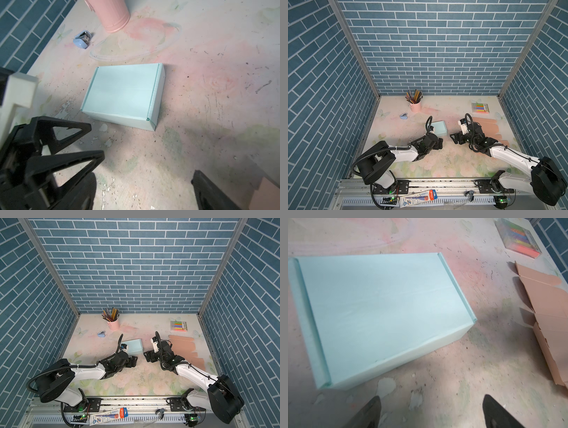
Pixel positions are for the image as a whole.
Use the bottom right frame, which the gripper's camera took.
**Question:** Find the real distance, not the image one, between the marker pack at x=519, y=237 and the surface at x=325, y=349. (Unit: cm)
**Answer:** 51.3 cm

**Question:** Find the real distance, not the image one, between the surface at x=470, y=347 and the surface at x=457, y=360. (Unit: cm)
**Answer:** 3.2 cm

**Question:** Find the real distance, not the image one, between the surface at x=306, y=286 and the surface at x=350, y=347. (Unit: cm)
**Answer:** 6.0 cm

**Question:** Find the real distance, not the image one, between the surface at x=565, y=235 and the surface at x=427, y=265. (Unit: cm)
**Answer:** 67.5 cm

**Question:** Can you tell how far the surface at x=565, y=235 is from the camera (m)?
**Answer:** 0.477 m

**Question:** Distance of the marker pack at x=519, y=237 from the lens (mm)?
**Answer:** 364 mm

